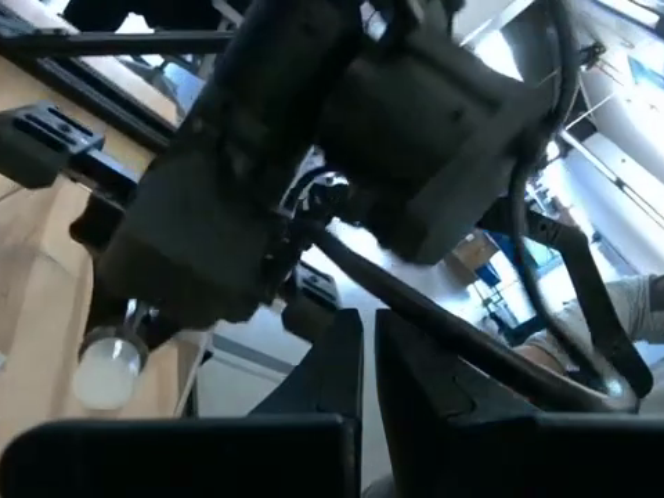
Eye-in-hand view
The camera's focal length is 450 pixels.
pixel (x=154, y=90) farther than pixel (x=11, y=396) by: 0.433 meters
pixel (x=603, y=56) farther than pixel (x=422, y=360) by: 4.450 meters
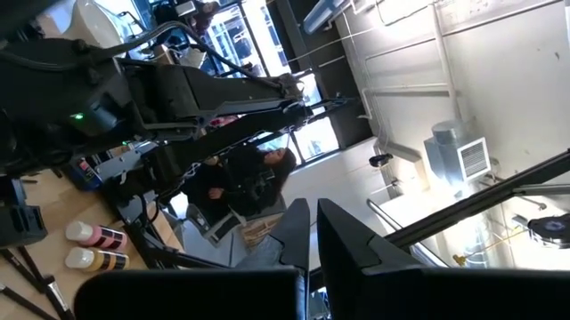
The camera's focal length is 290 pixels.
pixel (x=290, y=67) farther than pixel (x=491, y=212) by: 1.447 meters
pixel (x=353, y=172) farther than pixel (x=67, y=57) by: 4.970 meters
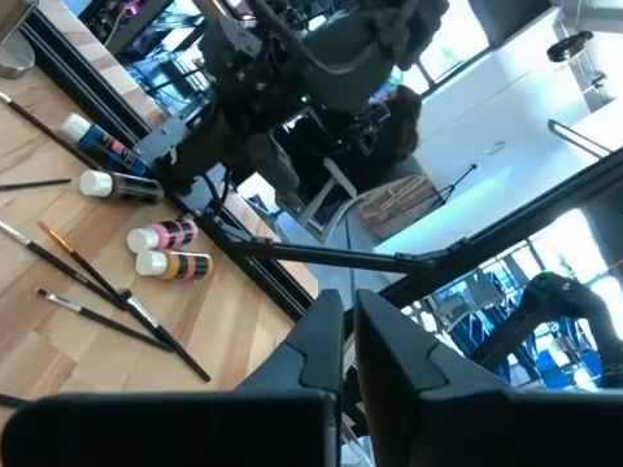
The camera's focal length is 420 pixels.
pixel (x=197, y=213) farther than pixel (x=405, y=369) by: 0.522 meters
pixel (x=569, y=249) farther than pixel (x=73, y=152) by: 4.259 meters
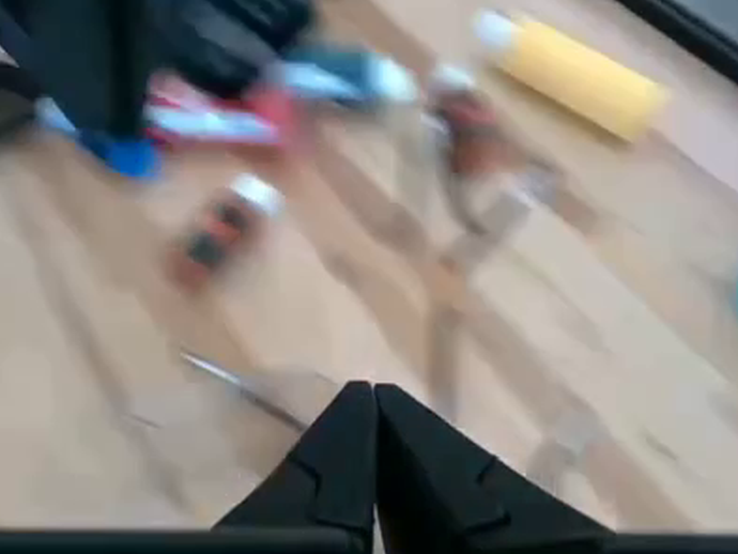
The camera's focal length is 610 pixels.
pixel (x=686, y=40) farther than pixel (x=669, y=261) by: 0.111 meters
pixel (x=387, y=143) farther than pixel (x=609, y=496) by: 0.139 meters
